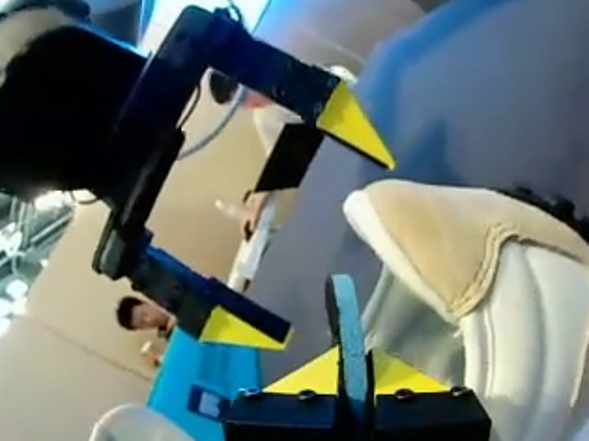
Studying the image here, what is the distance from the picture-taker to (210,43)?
0.152 m

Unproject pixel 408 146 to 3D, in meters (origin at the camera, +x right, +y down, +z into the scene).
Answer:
(0.126, -0.082, 0.421)

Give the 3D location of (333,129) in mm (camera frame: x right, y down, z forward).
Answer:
(15, -34, 147)

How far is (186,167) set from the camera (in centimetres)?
233.4

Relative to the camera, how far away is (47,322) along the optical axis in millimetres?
2101

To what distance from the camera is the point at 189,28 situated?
5.85 inches

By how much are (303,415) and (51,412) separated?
2.563 m

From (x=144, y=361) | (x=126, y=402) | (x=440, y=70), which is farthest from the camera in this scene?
(x=144, y=361)

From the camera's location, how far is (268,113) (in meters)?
1.824

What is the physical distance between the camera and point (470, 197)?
0.316 ft

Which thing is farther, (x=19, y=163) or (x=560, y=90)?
(x=560, y=90)

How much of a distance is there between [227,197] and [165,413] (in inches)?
80.17

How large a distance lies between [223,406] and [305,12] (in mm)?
1880

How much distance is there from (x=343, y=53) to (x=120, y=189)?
6.471ft

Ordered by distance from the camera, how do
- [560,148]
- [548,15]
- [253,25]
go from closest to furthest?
1. [560,148]
2. [548,15]
3. [253,25]

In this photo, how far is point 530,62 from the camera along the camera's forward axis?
0.253 metres

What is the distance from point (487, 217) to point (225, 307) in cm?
11.6

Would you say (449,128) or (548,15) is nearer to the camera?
(548,15)

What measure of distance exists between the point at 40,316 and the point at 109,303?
1.638 feet

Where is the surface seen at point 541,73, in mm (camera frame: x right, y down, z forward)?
(178, -108, 234)

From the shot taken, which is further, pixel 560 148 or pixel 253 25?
pixel 253 25

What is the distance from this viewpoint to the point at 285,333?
0.173m

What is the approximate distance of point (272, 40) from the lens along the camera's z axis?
189.4 centimetres
